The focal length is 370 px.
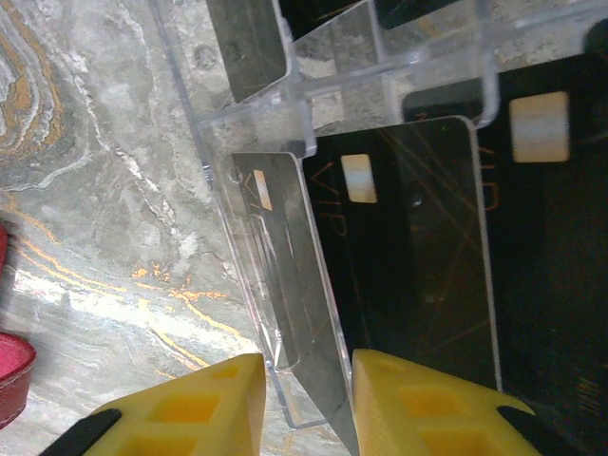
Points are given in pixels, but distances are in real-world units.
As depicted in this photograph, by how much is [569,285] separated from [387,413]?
0.040 meters

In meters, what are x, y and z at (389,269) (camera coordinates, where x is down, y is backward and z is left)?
(0.009, -0.086, -0.019)

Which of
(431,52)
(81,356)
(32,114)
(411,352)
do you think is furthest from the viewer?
(81,356)

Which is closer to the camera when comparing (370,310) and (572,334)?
(572,334)

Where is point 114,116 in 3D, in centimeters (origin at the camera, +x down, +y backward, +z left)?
(-3.5, -11.6, 6.0)

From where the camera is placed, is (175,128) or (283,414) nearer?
(175,128)

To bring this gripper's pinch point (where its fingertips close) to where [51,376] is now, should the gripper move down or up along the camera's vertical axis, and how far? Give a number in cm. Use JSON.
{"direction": "down", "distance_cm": 2.0}

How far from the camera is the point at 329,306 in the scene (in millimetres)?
98

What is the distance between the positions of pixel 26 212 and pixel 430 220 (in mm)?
125

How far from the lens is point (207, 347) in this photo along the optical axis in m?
0.141

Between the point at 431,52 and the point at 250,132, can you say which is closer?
the point at 431,52

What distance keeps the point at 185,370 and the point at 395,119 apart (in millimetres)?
121

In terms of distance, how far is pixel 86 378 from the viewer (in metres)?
0.138

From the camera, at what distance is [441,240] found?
71 millimetres

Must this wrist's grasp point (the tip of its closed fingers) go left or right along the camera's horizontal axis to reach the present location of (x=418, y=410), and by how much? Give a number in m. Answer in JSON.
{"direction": "right", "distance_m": 0.021}

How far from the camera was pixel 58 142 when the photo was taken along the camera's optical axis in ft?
0.380

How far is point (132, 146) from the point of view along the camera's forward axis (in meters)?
0.119

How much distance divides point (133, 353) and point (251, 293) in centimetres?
5.0

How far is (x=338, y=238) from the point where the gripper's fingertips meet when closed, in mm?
34

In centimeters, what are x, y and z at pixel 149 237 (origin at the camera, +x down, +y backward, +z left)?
(0.3, -12.7, 5.4)

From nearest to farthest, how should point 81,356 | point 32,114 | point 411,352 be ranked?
1. point 411,352
2. point 32,114
3. point 81,356

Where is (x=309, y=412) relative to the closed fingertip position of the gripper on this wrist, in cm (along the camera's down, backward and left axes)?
(4.2, -6.2, -0.1)

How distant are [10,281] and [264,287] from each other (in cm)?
8.6

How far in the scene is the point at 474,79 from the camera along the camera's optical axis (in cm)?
6.4

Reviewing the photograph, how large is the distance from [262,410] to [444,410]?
0.143ft

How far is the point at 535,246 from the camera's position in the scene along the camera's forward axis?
0.222 feet

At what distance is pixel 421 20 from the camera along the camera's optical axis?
0.065 m
